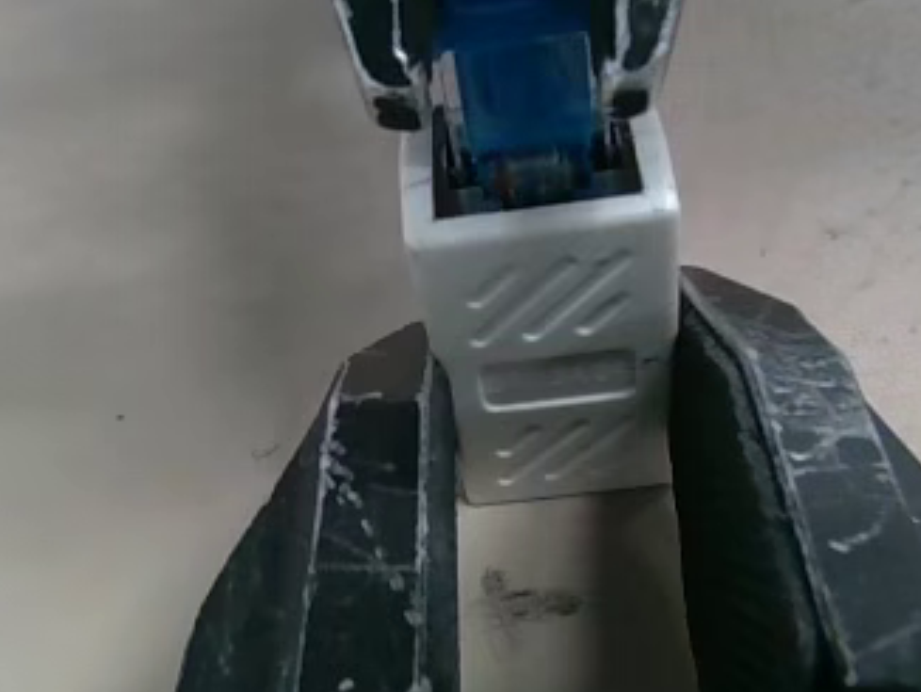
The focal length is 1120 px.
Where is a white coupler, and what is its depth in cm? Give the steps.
Position in the image: (541, 346)
Edges: (426, 323), (676, 298)
Span in the image = sqrt((676 - 426)**2 + (323 - 298)**2) = 251 px
Real span ~ 1.9 cm
Depth = focal length * real span / span in the image = 1120 * 1.9 / 251 = 8.5 cm
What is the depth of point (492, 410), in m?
0.089
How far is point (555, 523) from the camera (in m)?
0.098
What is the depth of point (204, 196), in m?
0.125
